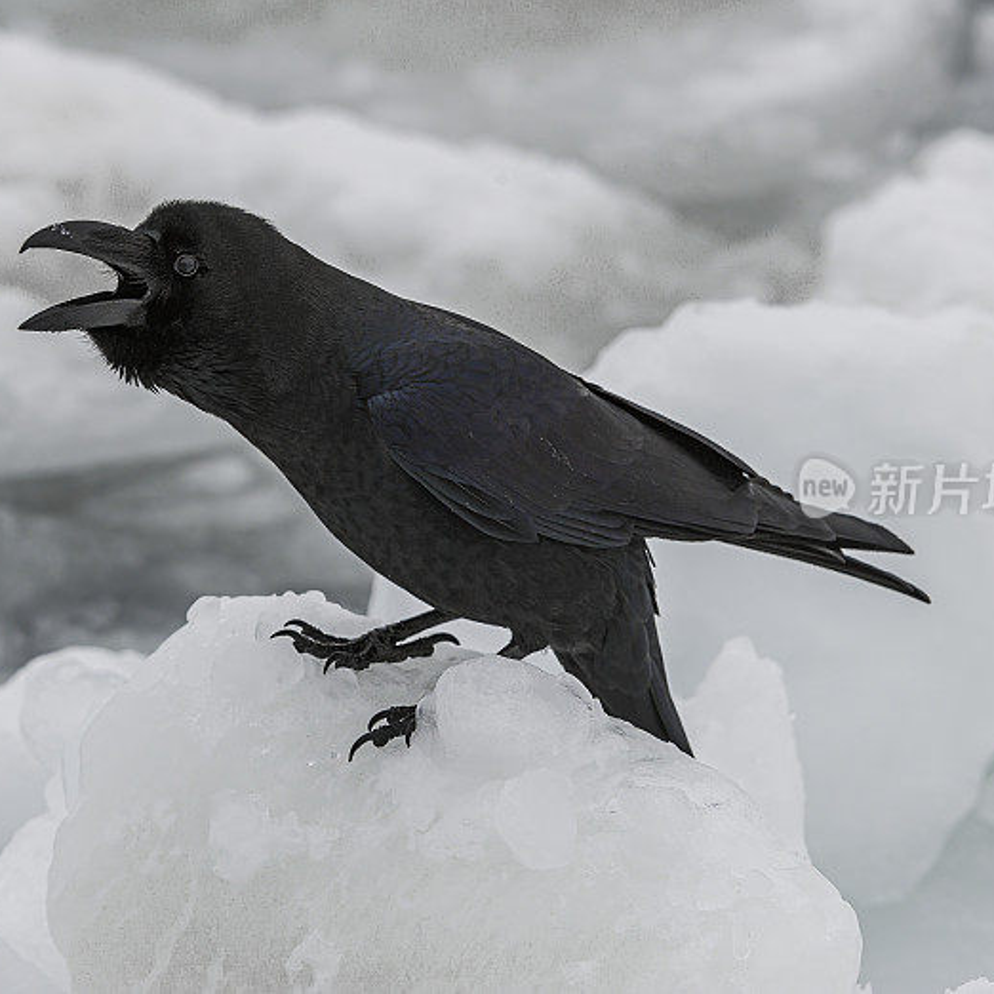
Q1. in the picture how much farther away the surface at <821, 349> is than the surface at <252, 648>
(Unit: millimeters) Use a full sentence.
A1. Relative to the camera, the surface at <821, 349> is deeper than the surface at <252, 648> by 397 mm.

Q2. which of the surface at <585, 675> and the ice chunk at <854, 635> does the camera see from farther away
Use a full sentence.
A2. Of the pair the surface at <585, 675> and the ice chunk at <854, 635>, the one farther out is the ice chunk at <854, 635>.

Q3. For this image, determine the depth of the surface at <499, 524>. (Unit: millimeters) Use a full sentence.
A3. By my estimate, the surface at <499, 524> is 1045 mm from the camera.

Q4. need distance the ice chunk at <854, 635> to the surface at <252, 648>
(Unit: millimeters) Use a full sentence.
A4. The vector from the ice chunk at <854, 635> to the surface at <252, 648> has a length of 524 mm.

